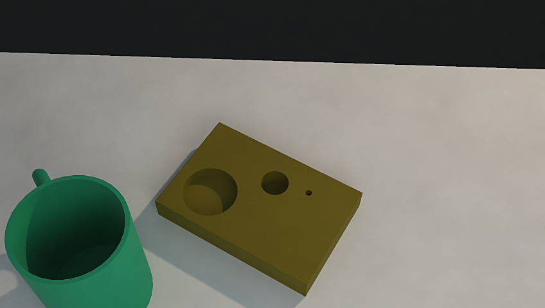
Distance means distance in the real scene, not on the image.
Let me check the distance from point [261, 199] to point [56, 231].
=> ~151 mm
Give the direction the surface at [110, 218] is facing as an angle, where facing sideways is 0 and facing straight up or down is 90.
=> ~0 deg
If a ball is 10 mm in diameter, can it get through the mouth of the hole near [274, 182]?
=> yes
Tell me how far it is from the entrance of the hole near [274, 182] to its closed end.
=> ~15 mm
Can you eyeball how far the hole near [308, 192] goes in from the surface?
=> ~5 mm
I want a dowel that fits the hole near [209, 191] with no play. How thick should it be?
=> ~43 mm
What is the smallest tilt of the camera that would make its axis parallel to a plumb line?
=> ~34 deg
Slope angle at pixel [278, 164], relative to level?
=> ~0 deg
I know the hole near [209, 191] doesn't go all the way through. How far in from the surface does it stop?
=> ~11 mm
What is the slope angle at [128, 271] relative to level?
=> ~90 deg
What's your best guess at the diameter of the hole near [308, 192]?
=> ~5 mm
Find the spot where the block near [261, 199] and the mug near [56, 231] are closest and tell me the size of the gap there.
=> ~35 mm
